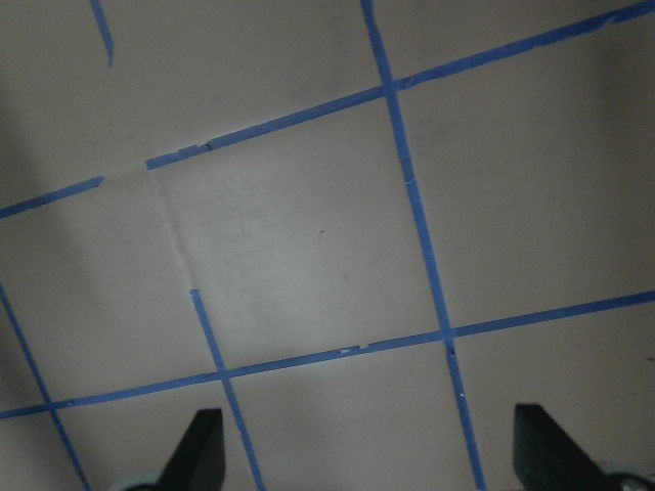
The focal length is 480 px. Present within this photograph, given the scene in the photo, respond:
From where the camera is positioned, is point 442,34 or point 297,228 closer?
point 442,34

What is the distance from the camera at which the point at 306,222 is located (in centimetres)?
46.6

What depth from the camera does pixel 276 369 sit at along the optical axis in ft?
1.690

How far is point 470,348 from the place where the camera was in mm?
468

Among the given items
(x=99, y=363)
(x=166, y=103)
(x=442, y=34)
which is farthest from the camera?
(x=99, y=363)

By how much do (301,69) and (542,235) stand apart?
10.41 inches

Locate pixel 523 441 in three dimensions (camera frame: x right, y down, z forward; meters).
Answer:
(0.056, 0.056, 0.137)

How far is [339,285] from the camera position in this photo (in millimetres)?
477

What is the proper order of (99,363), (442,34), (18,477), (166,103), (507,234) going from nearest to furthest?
1. (442,34)
2. (507,234)
3. (166,103)
4. (99,363)
5. (18,477)

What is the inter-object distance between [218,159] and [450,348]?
295 millimetres

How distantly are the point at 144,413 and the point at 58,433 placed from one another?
133mm

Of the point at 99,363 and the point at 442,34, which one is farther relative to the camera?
the point at 99,363

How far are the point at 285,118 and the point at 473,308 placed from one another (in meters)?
0.254

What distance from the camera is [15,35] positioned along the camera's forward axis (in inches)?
18.64

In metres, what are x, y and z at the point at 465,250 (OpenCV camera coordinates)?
(0.126, 0.004, 0.444)

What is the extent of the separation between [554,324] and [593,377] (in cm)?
6.6

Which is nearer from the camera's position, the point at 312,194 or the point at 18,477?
the point at 312,194

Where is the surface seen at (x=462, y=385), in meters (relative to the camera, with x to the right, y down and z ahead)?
(0.133, 0.141, 0.480)

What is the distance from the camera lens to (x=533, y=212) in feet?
1.393

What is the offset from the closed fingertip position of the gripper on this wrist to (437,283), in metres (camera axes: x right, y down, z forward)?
(0.092, -0.021, 0.297)

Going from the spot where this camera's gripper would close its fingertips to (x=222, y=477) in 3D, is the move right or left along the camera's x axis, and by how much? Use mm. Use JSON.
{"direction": "left", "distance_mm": 44}

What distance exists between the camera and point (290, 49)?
42.7 centimetres

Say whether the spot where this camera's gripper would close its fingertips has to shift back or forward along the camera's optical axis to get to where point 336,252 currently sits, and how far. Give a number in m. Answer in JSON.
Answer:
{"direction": "forward", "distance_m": 0.308}

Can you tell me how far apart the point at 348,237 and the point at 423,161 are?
0.331 ft

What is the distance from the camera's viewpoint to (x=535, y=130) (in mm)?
407

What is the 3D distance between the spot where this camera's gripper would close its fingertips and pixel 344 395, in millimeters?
362

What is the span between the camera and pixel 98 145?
0.487 meters
